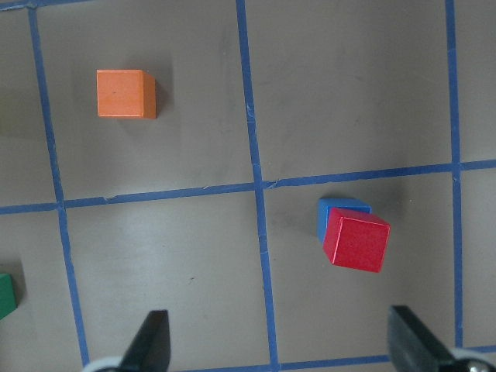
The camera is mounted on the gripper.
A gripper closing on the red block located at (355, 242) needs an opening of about 2.4 inches.
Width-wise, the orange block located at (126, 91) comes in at 2.4 inches.
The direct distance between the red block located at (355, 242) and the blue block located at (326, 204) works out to 2.6 inches.
